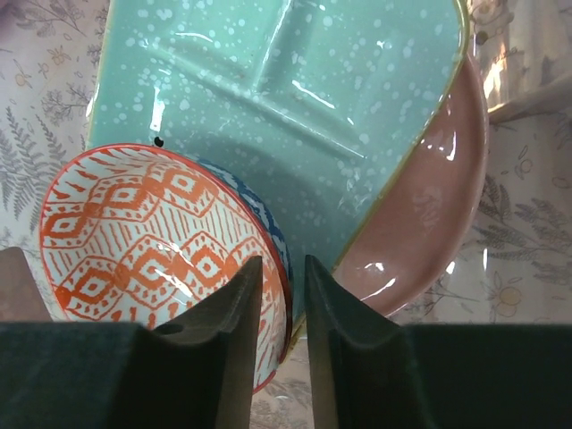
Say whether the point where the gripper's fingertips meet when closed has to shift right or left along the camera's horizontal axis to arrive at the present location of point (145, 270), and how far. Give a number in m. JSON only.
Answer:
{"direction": "left", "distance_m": 0.070}

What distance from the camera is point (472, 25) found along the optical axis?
0.504 ft

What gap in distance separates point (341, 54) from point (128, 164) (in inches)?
3.77

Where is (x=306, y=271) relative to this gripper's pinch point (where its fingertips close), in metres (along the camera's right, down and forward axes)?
(0.009, 0.002, -0.007)

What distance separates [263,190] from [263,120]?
0.110ft

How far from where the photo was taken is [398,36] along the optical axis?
122 millimetres

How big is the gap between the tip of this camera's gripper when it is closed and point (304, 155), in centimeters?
4.9

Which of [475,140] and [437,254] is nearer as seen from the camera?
[475,140]

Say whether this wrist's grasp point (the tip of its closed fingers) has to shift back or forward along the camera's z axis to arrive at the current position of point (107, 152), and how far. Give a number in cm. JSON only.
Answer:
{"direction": "back", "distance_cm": 1.8}

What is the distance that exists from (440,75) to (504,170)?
0.074 meters

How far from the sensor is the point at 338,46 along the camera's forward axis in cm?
13.4

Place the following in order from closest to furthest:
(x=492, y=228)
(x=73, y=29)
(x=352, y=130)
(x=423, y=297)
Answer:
1. (x=352, y=130)
2. (x=492, y=228)
3. (x=423, y=297)
4. (x=73, y=29)

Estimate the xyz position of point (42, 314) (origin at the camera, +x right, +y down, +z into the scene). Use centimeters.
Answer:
(-16.4, 6.4, 23.4)

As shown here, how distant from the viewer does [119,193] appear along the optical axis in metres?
0.157

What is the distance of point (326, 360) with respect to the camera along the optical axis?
82 mm

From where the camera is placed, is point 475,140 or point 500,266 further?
point 500,266

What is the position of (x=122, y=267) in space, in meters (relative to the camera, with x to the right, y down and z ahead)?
(-0.081, 0.025, 0.174)

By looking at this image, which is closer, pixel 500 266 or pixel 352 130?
pixel 352 130

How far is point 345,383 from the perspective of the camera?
58 mm

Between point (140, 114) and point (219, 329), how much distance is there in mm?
134

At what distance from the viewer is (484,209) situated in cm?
17.3

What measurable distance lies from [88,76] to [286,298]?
203mm

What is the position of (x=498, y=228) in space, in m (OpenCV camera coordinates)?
(0.105, 0.005, 0.173)

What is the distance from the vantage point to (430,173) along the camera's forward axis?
167mm

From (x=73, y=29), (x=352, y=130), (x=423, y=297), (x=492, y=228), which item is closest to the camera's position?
(x=352, y=130)

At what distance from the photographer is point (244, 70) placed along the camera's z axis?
149 mm
